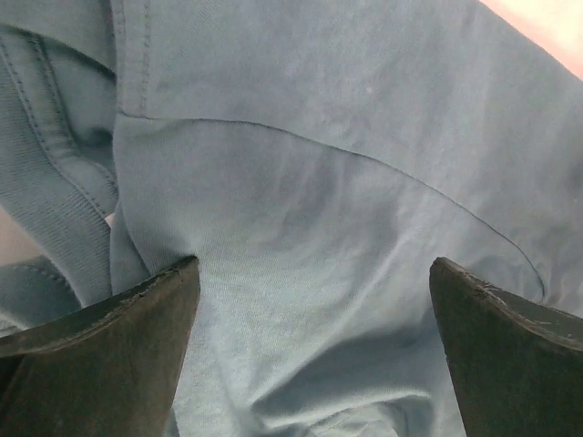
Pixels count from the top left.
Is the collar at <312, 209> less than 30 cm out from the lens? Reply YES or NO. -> YES
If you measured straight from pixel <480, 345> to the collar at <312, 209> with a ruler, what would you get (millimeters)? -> The distance is about 81 mm.
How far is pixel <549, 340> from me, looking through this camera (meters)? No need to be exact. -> It's roughly 0.07 m from the lens.
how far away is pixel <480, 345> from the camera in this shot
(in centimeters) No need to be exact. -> 10 cm from the camera.
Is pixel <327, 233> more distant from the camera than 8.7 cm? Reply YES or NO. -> YES
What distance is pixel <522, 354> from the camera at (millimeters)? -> Somewhere near 79 mm.
